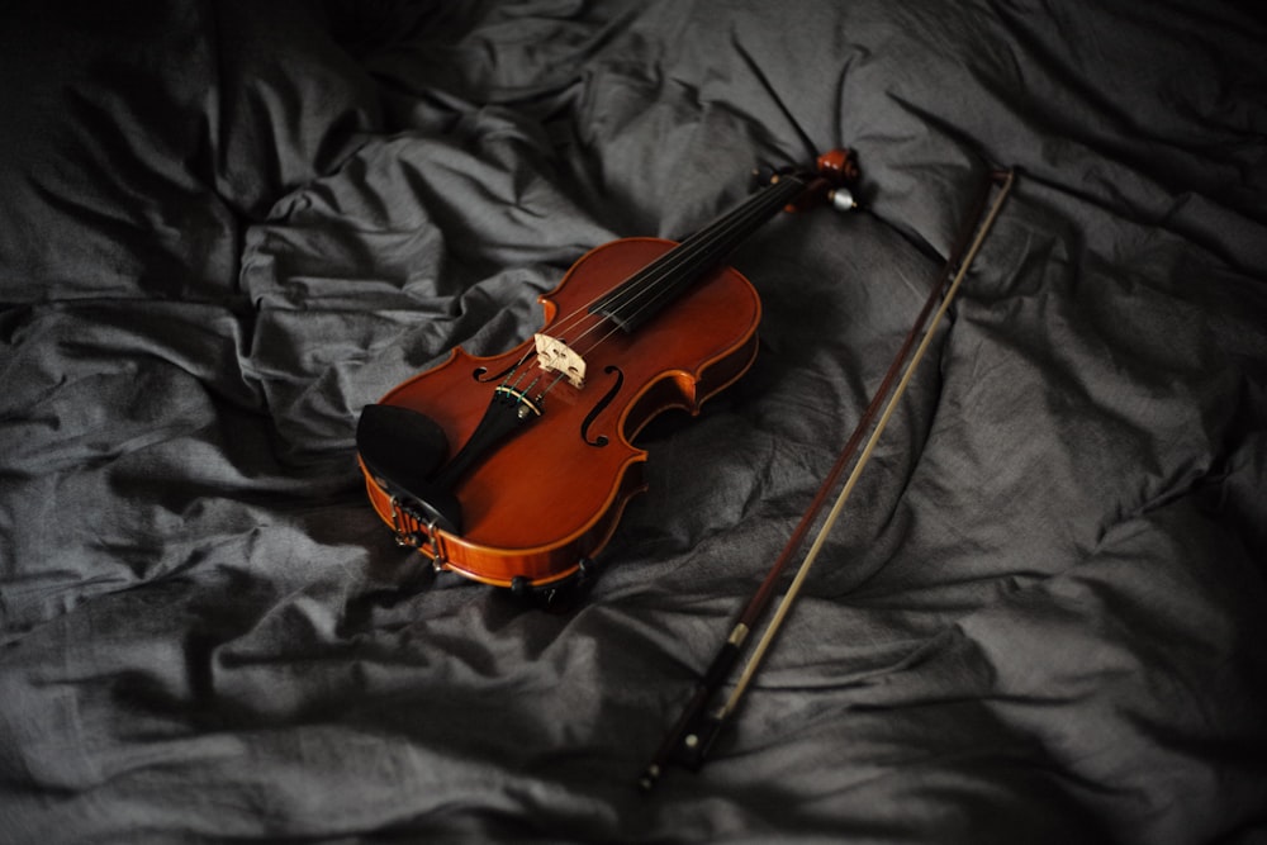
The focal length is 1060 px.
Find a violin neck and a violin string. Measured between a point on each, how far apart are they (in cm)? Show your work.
Violin neck: pixel (693, 256), depth: about 112.2 cm
Violin string: pixel (663, 271), depth: about 109.8 cm
Gap across the image: about 3.8 cm
Depth gap = 112.2 - 109.8 = 2.4 cm
Straight-line distance = sqrt(gap across the image^2 + depth gap^2) = sqrt(3.8^2 + 2.4^2) = 4.5 cm
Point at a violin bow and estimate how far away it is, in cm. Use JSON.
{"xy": [730, 651], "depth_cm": 87.8}
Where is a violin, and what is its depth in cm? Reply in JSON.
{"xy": [573, 400], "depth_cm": 98.2}
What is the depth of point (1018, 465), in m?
1.017
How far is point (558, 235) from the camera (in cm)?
125.6
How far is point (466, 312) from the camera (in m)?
1.172
